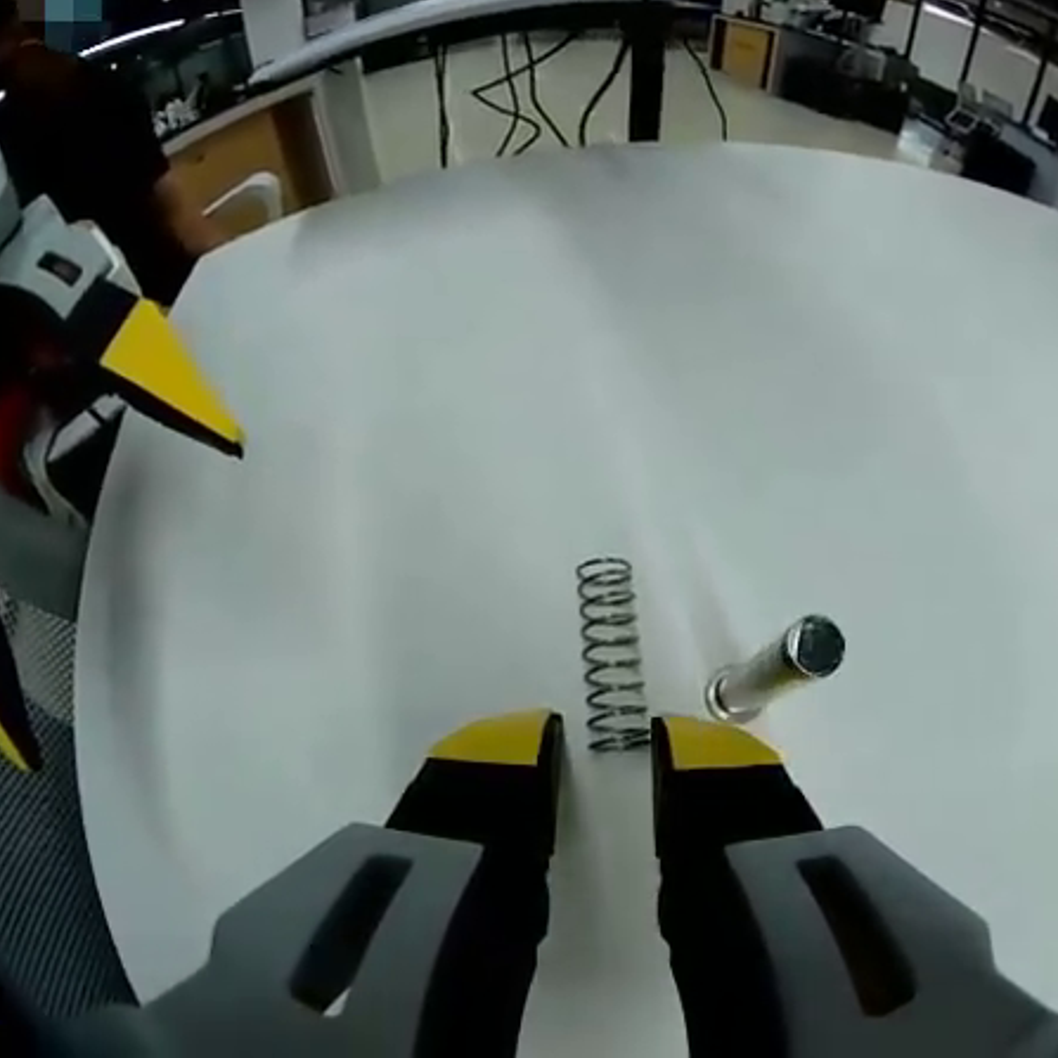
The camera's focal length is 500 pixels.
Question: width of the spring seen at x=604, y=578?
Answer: Around 16 mm across.

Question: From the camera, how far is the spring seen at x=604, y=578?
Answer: Somewhere near 148 mm.

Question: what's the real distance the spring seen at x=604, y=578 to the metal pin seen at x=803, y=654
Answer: Around 77 mm, point to point.

